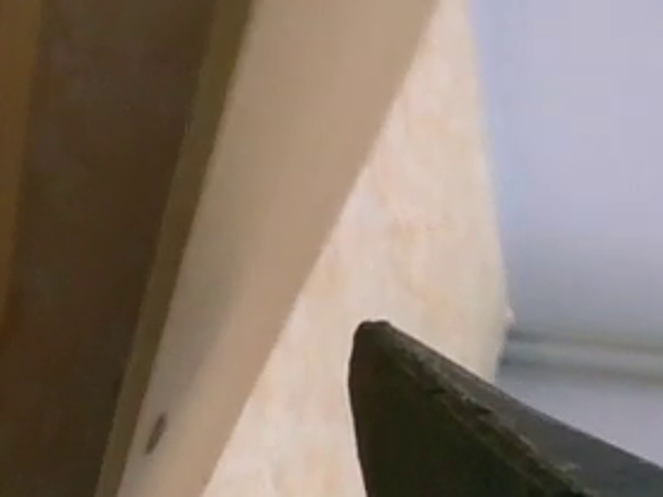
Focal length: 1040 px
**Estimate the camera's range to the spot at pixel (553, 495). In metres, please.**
about 0.094 m

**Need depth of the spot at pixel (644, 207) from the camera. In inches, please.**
about 29.5 in

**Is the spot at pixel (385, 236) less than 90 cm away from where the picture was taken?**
yes

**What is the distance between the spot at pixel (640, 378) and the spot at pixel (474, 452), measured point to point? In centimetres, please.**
about 74.3 cm

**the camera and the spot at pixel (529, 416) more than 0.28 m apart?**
no

